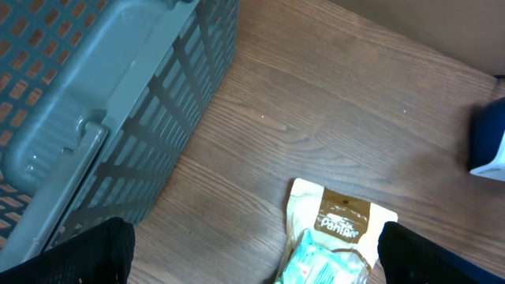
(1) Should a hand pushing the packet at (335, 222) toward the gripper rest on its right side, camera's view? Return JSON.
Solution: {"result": "yes"}
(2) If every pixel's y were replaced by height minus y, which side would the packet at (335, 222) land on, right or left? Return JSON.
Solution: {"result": "right"}
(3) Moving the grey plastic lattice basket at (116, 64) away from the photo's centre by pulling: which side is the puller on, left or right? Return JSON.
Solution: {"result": "left"}
